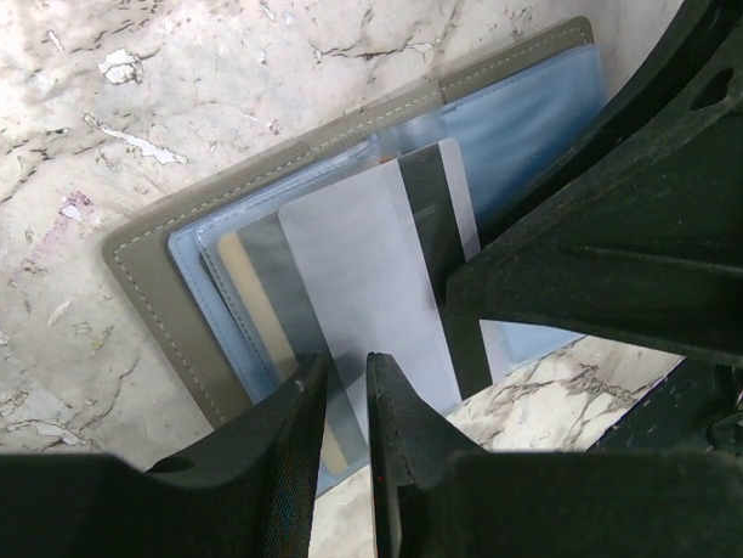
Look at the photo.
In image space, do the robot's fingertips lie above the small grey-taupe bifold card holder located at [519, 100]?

No.

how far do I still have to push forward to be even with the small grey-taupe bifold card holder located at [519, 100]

64 mm ahead.

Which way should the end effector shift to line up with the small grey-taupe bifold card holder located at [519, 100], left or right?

Right, judging by the image.

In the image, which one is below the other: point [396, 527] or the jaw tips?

Point [396, 527] appears below the jaw tips in the image.

